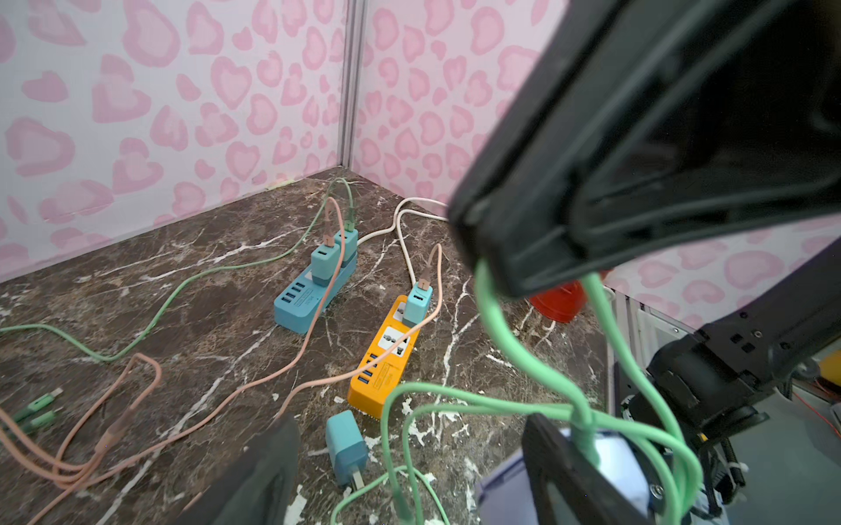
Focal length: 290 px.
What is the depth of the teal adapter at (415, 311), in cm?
36.2
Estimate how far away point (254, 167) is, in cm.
62.4
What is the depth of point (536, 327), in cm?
50.3
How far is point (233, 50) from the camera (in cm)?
49.6
